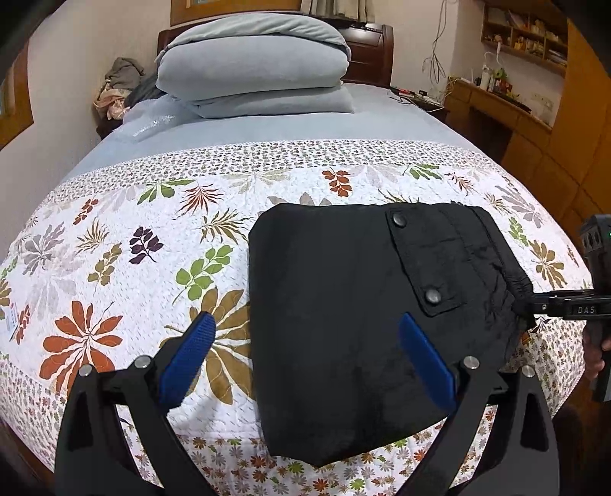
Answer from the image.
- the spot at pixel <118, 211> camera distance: 14.4 inches
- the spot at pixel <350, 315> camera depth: 7.2 inches
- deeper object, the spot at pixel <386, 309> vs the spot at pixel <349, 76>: the spot at pixel <349, 76>
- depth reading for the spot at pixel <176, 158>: 20.7 inches
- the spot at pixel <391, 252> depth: 8.5 inches
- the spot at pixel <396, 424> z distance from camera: 4.8 inches
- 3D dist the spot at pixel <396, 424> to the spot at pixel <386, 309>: 3.8 inches
